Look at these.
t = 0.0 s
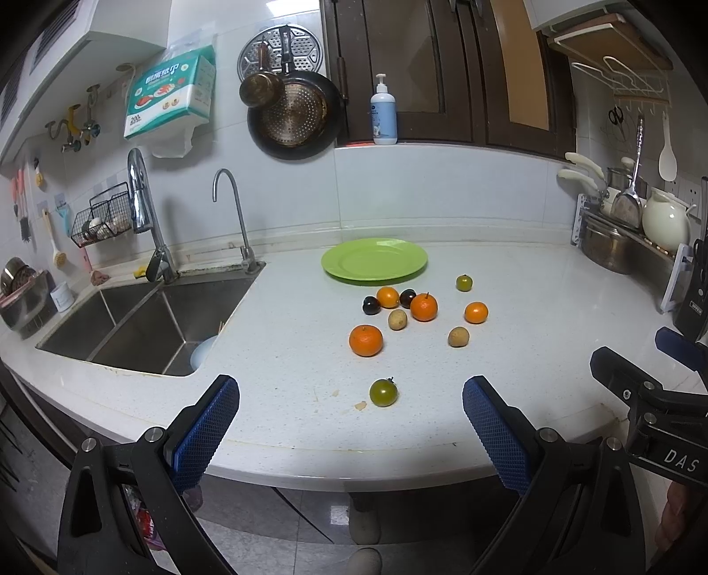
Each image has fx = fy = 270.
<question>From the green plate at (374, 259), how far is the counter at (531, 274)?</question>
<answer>~13.7 inches</answer>
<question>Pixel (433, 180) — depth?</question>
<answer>~23.8 inches</answer>
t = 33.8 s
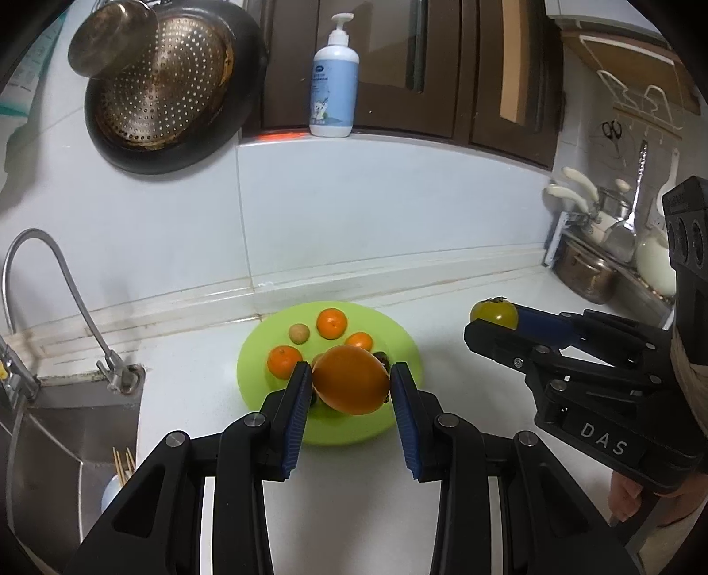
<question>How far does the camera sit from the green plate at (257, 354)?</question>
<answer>~12.5 inches</answer>
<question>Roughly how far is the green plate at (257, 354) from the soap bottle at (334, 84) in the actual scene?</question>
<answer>~13.9 inches</answer>
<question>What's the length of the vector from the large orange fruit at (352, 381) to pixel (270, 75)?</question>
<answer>~15.5 inches</answer>
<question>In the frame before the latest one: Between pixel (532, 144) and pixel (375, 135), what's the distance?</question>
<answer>~19.0 inches</answer>
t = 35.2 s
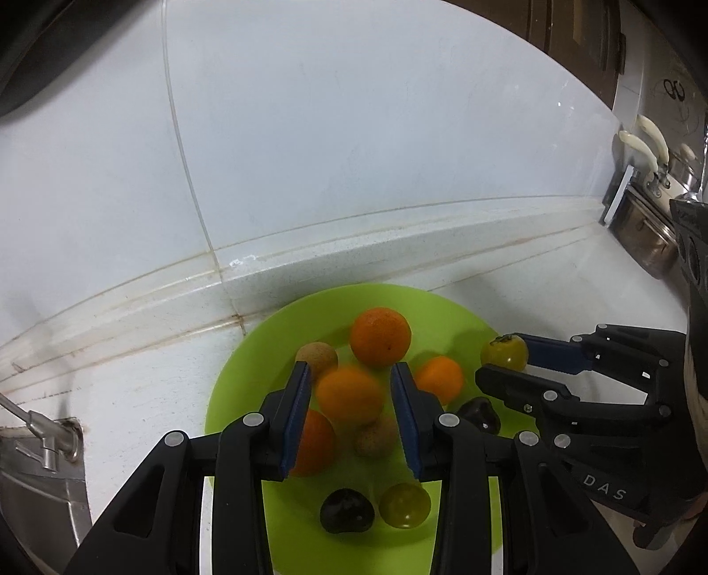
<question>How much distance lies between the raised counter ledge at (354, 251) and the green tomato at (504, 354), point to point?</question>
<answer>~5.5 inches</answer>
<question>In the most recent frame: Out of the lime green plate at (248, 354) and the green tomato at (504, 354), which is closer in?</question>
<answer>the green tomato</answer>
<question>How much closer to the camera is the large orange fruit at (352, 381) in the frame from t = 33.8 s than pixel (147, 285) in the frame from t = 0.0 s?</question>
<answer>21.2 inches</answer>
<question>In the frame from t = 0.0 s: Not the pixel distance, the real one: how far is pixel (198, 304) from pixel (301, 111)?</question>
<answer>~21.5 inches</answer>
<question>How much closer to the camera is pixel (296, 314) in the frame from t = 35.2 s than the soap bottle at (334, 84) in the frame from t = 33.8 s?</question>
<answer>2.5 inches</answer>
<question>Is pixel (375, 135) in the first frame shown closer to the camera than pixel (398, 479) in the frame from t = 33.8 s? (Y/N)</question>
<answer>N</answer>
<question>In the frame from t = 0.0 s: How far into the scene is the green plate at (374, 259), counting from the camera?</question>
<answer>~23.0 inches</answer>
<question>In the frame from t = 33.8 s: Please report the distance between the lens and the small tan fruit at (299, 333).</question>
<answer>~13.5 inches</answer>
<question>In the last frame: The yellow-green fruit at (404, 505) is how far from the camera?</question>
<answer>~4.2 inches</answer>
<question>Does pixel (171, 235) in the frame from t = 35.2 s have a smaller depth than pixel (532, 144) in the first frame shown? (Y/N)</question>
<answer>Y</answer>
